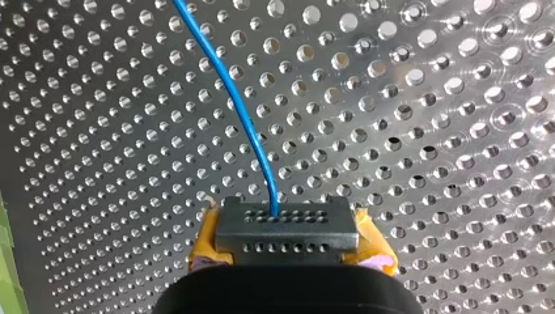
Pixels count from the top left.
the perforated counter at (x=424, y=131) vs pixel (x=443, y=298), which is further away
Answer: pixel (x=443, y=298)
Say which is nearer to the lens: pixel (x=185, y=68) or pixel (x=88, y=263).
Answer: pixel (x=185, y=68)
Please report the distance between the lens and pixel (x=388, y=107). A rough figure will do.
Answer: roughly 9in
Range to pixel (x=503, y=237)? A rough figure will do.
Answer: roughly 9in
Measured from the camera, is pixel (x=181, y=175) farther than pixel (x=471, y=149)?
Answer: yes
How far does pixel (x=503, y=237) sit from the perforated counter at (x=424, y=131)? A rough figure will do.
Answer: roughly 3in
